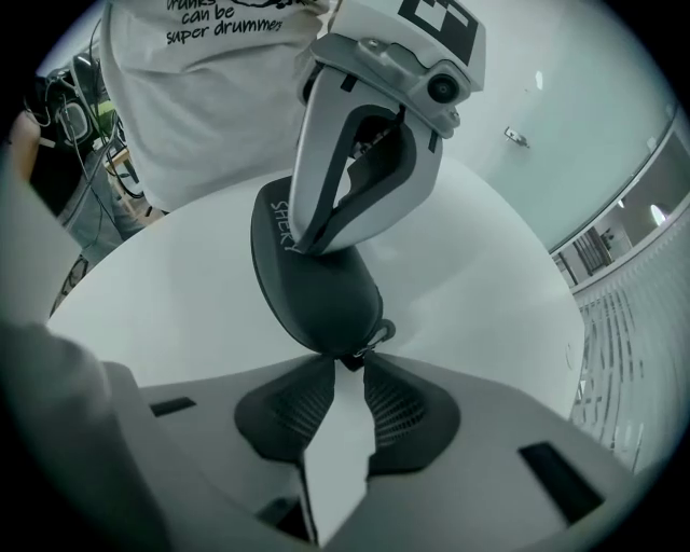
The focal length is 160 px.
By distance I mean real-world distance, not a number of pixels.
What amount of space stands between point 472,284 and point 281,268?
0.216 meters

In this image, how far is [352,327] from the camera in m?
0.092

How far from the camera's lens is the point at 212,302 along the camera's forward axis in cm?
13.5

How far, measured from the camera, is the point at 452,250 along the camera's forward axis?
196 millimetres

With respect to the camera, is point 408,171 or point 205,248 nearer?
point 408,171

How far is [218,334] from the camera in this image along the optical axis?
12.2cm

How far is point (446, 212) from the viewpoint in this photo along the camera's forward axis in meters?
0.231

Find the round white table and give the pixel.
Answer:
[152,307]

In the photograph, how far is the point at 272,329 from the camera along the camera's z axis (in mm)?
133

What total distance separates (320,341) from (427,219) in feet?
0.713

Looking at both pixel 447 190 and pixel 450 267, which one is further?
pixel 447 190

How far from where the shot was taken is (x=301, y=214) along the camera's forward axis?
0.072 metres

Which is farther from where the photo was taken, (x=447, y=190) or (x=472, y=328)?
(x=447, y=190)

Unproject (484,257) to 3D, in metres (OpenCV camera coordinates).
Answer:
(0.207, -0.027, 0.202)

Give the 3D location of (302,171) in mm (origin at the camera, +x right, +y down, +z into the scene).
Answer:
(-20, -46, 65)

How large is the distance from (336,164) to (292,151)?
0.301m

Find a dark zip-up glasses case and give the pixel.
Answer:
(315,290)

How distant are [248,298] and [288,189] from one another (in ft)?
0.348

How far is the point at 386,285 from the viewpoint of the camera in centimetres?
16.1
